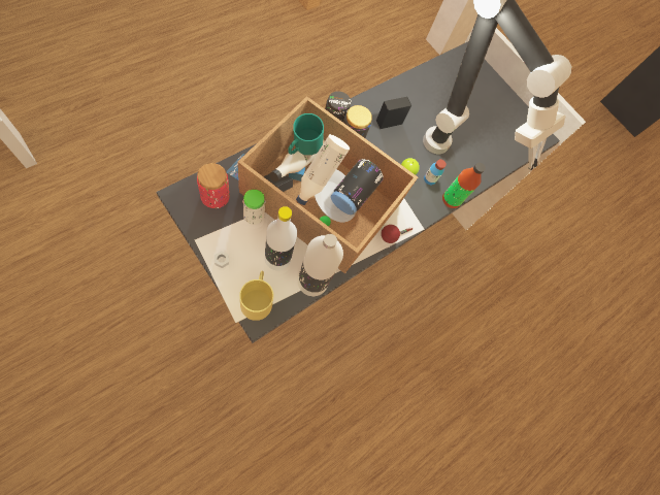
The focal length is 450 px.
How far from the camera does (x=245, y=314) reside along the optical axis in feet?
3.89

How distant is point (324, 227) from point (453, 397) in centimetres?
126.3

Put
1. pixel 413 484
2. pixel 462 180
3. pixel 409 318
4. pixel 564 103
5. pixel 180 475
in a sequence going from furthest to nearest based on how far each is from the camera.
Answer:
1. pixel 409 318
2. pixel 413 484
3. pixel 180 475
4. pixel 564 103
5. pixel 462 180

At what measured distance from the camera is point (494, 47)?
166.5 cm

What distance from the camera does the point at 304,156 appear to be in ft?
4.31

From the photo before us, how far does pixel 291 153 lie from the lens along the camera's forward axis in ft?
4.13

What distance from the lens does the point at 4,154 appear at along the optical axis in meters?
2.10

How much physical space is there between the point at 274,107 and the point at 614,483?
2.43m

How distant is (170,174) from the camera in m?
2.20

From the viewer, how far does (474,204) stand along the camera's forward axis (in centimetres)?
219.9

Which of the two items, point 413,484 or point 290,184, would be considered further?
point 413,484

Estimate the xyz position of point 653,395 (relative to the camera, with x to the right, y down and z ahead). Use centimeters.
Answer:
(157.1, 71.9, 219.1)

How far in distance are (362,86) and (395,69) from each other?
0.26m

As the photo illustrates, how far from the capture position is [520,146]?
5.231ft

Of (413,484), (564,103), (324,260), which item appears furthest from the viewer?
(413,484)

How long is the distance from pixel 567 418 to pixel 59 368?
222.2cm

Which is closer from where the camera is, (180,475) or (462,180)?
(462,180)

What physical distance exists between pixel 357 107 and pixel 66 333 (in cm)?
149.4

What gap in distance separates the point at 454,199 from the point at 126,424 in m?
1.51

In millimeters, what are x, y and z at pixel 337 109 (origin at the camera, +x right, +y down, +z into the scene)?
(24, -422, 1382)

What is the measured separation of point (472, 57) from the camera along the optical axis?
3.911 feet

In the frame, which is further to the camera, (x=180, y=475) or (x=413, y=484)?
(x=413, y=484)

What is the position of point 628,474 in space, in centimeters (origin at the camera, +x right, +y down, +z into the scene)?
(134.4, 102.4, 203.0)
